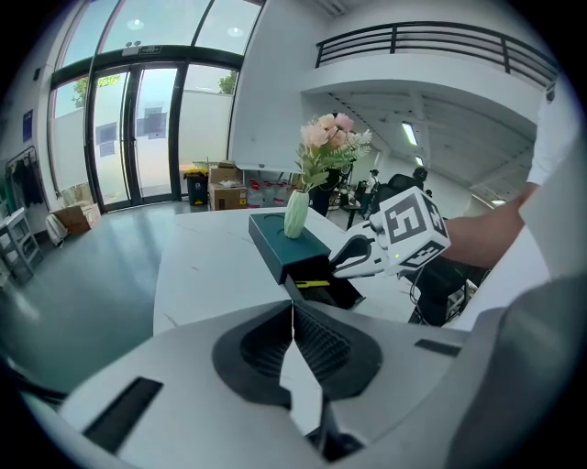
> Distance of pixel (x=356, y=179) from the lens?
431.9 centimeters.
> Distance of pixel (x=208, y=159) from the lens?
218.9 centimeters.
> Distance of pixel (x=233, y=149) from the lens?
216.9 centimeters.
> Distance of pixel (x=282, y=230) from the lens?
40.6 centimeters.
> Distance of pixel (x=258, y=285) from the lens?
30.5 centimeters.
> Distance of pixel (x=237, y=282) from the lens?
29.7 centimeters.
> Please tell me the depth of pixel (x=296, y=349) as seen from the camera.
20.1 centimeters.
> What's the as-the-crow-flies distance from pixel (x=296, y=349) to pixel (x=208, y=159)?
298.6 centimeters.
